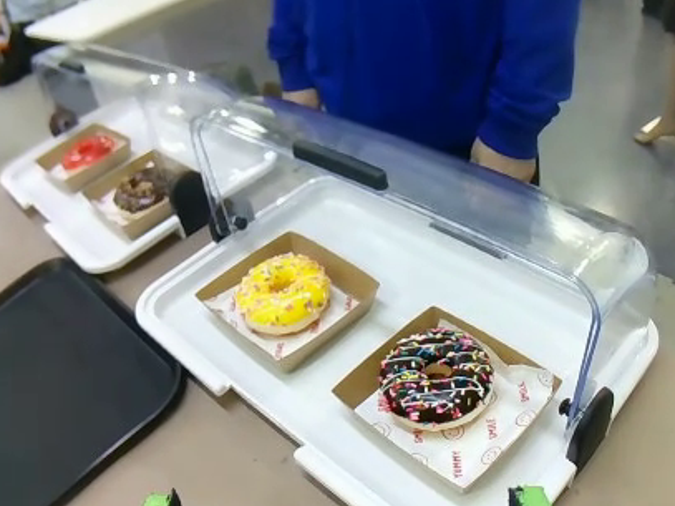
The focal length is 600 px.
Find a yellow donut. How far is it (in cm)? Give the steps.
Position in the image: (286, 292)
Edge pixels: (243, 313), (325, 276)
Size in the image = sqrt((325 - 243)^2 + (313 - 276)^2) = 90 px
Physical size ≈ 8.7 cm
Distance from the camera = focal length * physical size / size in the image = 600 * 8.7 / 90 = 58.0 cm
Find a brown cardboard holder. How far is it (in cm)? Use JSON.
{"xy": [355, 284], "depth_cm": 58.5}
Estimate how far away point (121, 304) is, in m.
0.625
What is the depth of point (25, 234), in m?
0.767
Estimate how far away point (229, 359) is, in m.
0.560
